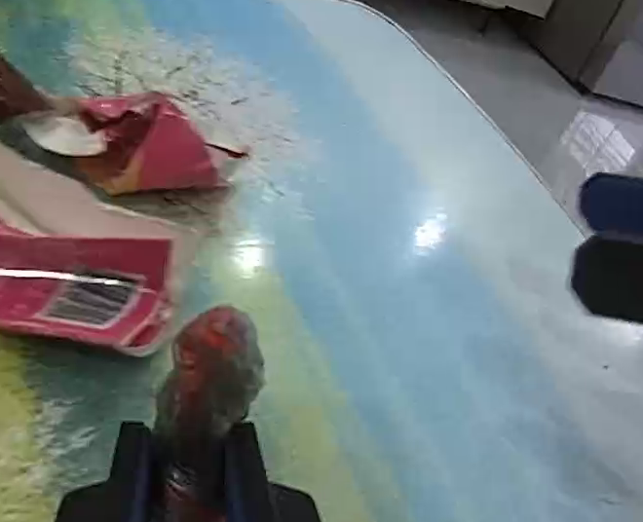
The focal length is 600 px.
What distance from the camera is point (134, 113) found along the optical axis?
6.62 inches

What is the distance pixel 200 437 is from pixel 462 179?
0.202 metres

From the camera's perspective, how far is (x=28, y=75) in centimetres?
20.9

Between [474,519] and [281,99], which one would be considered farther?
[281,99]

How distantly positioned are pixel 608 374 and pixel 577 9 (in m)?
2.248

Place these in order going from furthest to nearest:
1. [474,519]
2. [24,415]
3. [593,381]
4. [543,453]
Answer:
[593,381] > [543,453] > [474,519] > [24,415]

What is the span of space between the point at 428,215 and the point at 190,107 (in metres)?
0.105

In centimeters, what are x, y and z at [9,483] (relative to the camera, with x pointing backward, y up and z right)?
(-11.4, -5.1, -6.8)

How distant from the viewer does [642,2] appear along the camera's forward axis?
1.802 metres

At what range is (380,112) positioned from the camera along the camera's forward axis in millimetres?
286

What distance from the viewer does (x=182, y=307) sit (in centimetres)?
16.6

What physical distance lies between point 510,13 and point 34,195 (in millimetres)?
2526

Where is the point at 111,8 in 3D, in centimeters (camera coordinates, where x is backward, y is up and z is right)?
(-26.5, 12.7, -9.8)

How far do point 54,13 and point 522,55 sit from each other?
2175 mm

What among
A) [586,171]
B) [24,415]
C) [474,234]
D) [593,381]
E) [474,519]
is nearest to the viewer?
[24,415]

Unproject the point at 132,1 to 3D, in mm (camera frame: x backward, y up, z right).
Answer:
(-276, 135, -92)

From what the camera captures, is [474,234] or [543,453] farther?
[474,234]

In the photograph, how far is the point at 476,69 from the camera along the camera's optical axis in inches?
69.81

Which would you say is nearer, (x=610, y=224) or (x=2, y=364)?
(x=2, y=364)

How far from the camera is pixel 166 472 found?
0.107m

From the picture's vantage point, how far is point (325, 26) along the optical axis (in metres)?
0.334

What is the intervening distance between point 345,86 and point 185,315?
0.557 feet

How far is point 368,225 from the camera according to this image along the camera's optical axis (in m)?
0.223
